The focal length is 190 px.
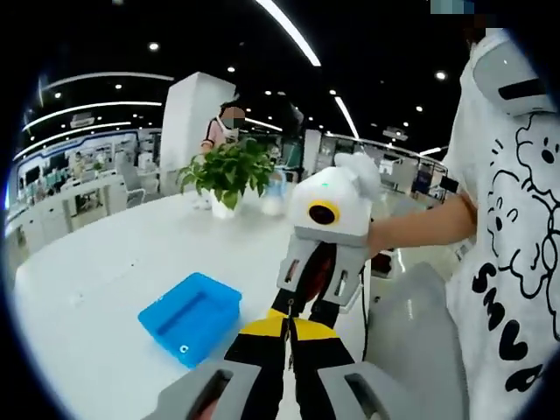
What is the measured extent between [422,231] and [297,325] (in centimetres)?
22.9

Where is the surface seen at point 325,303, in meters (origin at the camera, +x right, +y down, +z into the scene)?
(0.030, 0.066, 0.149)

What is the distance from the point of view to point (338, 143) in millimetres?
5594

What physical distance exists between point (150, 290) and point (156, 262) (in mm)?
120

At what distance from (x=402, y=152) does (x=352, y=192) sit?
6.544 metres

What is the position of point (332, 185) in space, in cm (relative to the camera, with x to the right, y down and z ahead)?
(3.4, -3.4, 14.3)

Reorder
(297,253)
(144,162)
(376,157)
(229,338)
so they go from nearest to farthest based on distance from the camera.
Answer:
(297,253) → (229,338) → (144,162) → (376,157)

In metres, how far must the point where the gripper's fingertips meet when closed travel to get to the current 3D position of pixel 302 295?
0.054

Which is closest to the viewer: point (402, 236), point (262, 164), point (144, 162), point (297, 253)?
point (297, 253)

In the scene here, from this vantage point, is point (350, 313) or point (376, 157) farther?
point (376, 157)

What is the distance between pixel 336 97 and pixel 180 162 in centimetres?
335.3

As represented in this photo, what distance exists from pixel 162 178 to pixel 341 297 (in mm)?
3074

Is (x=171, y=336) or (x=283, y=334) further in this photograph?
(x=171, y=336)

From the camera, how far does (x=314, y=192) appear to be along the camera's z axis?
5.71 inches

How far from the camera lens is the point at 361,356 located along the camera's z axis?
0.254m

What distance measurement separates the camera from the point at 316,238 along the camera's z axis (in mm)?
185

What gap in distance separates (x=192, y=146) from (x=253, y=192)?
7.138ft

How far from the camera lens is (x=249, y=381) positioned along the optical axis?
0.045 m

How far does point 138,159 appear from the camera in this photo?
222.5cm

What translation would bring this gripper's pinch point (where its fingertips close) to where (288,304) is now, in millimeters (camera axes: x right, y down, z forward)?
(-6, 12, 42)

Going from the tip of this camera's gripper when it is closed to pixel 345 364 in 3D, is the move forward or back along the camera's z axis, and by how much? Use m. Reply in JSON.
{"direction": "back", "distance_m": 0.059}

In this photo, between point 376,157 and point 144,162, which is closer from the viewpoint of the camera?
point 144,162

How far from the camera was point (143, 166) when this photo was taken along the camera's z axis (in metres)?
2.261

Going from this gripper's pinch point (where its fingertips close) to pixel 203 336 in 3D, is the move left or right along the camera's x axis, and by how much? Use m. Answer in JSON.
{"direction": "left", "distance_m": 0.131}

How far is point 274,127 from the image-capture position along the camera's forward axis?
16.877 ft

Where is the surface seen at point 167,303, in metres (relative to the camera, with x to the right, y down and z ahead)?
(-0.227, 0.139, 0.264)

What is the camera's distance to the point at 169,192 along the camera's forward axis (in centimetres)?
242.7
